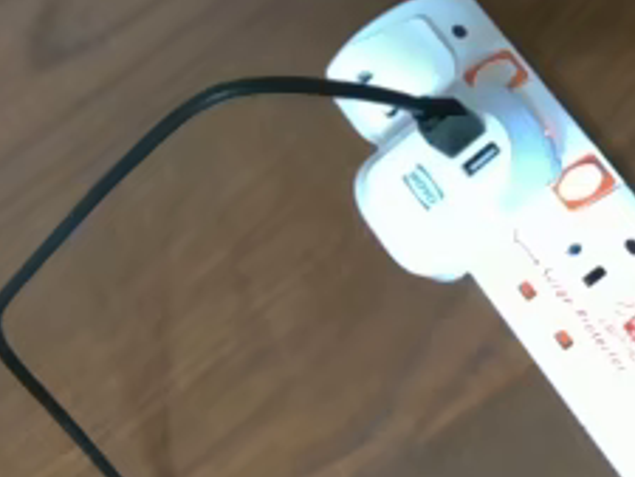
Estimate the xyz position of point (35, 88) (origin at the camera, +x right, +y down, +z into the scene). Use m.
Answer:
(-0.131, -0.071, 0.467)

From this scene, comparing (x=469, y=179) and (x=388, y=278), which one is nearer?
(x=469, y=179)

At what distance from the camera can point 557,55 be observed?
1.205 feet

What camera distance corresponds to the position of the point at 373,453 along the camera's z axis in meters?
0.364

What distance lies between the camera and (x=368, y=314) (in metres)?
0.377

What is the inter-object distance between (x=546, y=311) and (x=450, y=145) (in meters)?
0.070

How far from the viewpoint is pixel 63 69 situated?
1.520 ft

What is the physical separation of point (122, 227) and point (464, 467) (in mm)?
190

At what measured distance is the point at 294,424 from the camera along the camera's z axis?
380 millimetres

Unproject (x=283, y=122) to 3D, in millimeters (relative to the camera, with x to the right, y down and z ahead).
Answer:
(-13, -50, 411)

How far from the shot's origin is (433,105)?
0.316 meters

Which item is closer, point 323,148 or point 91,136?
point 323,148

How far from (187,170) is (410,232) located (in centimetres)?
14.3

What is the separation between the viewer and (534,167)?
0.309 meters

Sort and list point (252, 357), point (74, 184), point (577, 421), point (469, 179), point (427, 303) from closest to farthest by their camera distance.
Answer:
point (469, 179), point (577, 421), point (427, 303), point (252, 357), point (74, 184)

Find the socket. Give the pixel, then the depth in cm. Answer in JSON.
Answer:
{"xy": [560, 241], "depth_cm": 32.5}

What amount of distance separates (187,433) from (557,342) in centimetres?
16.7

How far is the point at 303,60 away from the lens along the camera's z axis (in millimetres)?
413
